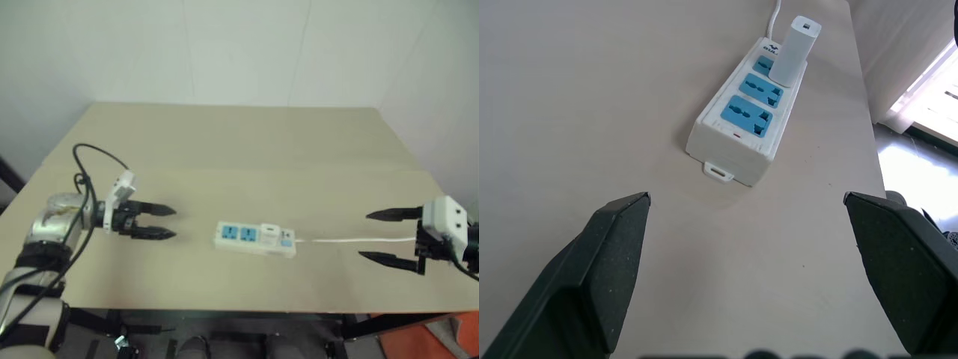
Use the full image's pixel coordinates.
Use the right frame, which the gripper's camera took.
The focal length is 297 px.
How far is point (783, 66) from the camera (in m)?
0.237
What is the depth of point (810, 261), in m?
0.188
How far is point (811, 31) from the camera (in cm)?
22.0
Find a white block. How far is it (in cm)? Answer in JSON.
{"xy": [794, 49], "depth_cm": 22.6}
